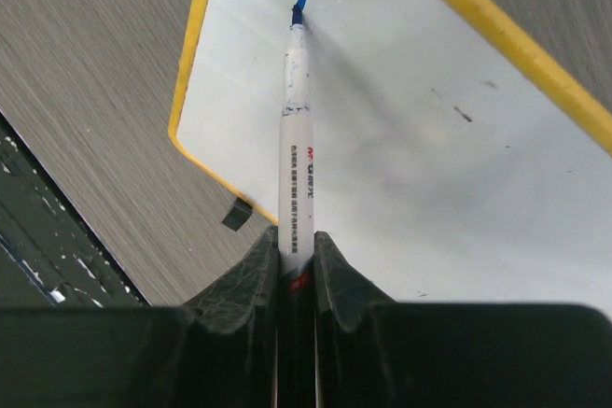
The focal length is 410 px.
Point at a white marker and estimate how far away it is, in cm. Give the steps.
Position in the image: (297, 226)
Opposite edges: (296, 4), (296, 269)
Size in pixels = 269 − 4 = 265 px
Real size ≈ 8.0 cm
Distance from the camera = focal length × real size / size in pixels = 410 × 8.0 / 265 = 12.4 cm
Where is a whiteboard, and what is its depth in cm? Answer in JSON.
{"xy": [481, 207], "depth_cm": 15.4}
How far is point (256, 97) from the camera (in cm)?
17.5
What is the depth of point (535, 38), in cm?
27.1
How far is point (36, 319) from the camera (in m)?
0.03
